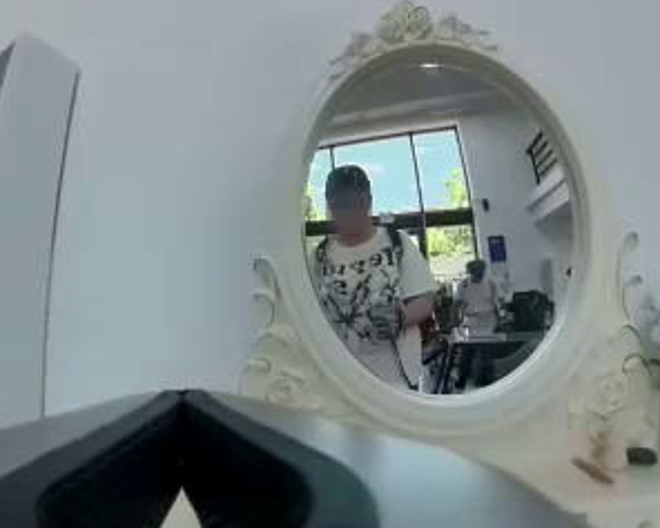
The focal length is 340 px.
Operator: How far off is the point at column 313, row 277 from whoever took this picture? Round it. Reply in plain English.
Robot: I'd estimate 0.58 meters.
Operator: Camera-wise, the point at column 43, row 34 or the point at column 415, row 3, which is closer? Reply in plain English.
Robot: Looks like the point at column 415, row 3.
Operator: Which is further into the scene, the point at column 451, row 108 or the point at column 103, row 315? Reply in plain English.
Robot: The point at column 103, row 315 sits farther back.
